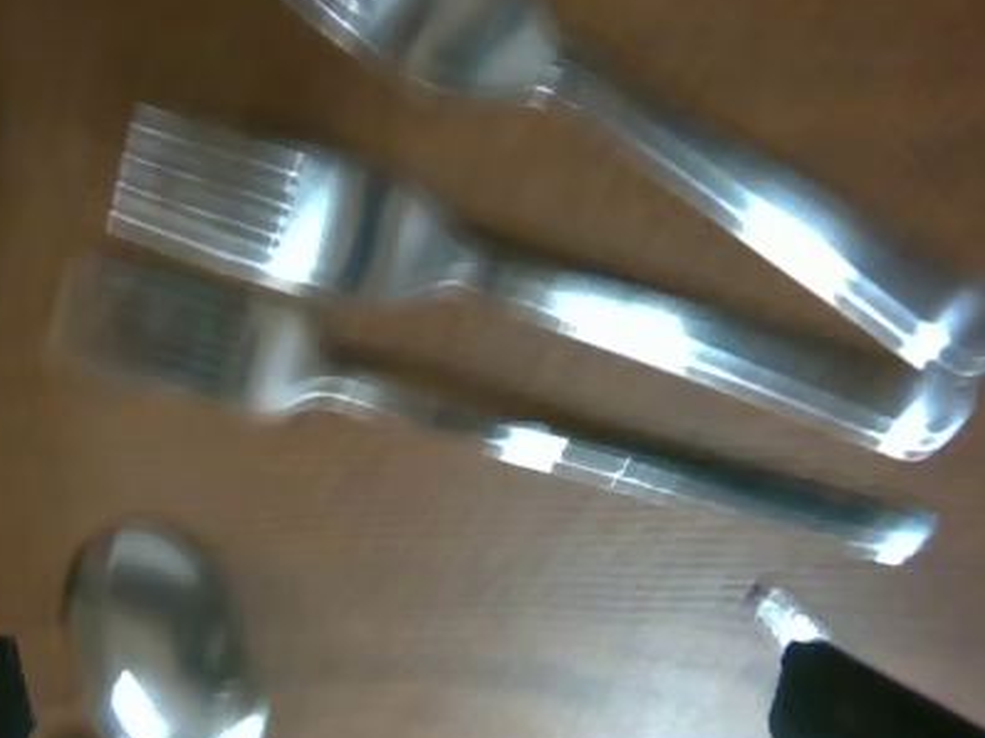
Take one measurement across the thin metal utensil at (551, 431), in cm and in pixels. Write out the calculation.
True size ≈ 21.1 cm
Edge pixels: (60, 300), (932, 533)
Apparent size = √((932 - 60)² + (533 - 300)²) = 903 px
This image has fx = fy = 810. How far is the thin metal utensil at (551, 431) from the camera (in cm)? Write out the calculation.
Depth = focal length · true size / apparent size = 810 · 21.1 / 903 = 18.9 cm
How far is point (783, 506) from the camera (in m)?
0.190
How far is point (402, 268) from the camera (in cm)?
17.6
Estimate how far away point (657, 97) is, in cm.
17.1
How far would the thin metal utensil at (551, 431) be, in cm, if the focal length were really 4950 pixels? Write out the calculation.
Depth = focal length · true size / apparent size = 4950 · 21.1 / 903 = 115.7 cm
